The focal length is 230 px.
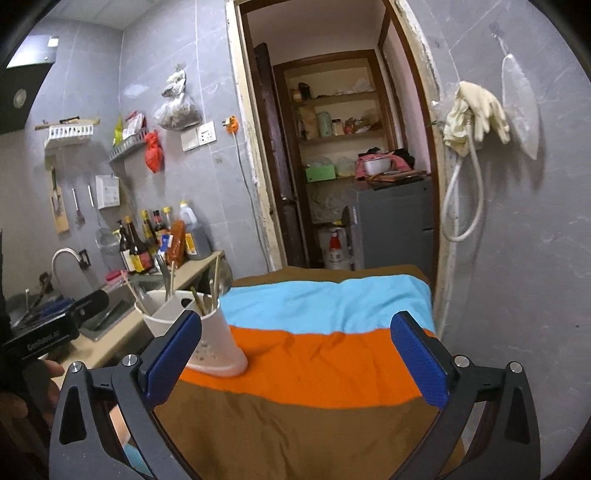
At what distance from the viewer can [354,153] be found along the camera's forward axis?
1893mm

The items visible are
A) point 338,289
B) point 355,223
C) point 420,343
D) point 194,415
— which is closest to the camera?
point 420,343

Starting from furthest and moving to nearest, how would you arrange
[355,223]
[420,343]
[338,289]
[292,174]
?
[292,174] > [355,223] > [338,289] > [420,343]

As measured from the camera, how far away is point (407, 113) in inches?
50.86

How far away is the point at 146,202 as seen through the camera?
96.2 centimetres

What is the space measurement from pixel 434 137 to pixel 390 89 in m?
1.228

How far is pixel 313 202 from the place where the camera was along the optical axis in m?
2.080

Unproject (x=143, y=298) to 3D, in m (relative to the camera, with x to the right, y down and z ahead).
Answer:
(-0.272, 0.095, 0.341)

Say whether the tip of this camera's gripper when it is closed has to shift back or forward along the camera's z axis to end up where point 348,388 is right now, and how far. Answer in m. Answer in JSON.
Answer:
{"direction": "forward", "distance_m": 0.129}

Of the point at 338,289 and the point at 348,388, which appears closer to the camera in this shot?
the point at 348,388

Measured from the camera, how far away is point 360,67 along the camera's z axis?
1563 millimetres

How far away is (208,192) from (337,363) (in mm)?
815

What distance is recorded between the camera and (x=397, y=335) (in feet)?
0.323

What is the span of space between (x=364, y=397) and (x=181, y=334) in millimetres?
260

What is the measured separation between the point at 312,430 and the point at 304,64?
7.560 feet

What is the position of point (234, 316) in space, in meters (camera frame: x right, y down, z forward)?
(-0.124, 0.148, 0.453)

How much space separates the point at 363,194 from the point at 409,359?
109.8 centimetres

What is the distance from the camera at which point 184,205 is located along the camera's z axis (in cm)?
85.3

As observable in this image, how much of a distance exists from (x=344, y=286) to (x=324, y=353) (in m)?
0.174

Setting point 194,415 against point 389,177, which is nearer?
point 194,415

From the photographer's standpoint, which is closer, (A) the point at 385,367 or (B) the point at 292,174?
(A) the point at 385,367

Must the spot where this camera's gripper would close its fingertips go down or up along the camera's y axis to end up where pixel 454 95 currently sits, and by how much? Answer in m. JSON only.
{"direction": "up", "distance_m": 0.515}

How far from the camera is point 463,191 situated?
650 millimetres

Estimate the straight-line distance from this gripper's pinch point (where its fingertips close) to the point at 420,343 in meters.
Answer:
0.073

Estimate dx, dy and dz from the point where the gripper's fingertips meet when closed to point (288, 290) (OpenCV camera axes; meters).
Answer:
(-0.012, 0.061, 0.369)

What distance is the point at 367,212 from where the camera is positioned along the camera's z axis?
1.115 m

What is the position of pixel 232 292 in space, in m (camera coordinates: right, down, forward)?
(-0.151, 0.113, 0.539)
